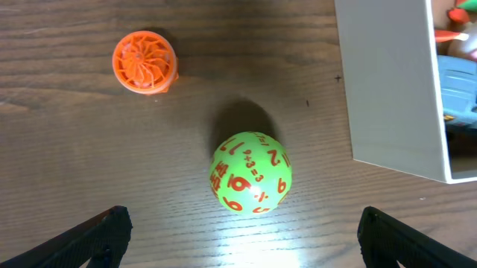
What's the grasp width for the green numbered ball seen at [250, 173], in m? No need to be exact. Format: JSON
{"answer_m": 0.06}
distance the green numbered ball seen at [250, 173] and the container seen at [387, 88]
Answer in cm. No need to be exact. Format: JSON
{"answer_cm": 11}
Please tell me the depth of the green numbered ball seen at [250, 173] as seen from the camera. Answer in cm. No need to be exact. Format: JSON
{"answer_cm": 17}
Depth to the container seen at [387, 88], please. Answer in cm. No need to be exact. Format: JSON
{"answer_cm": 17}
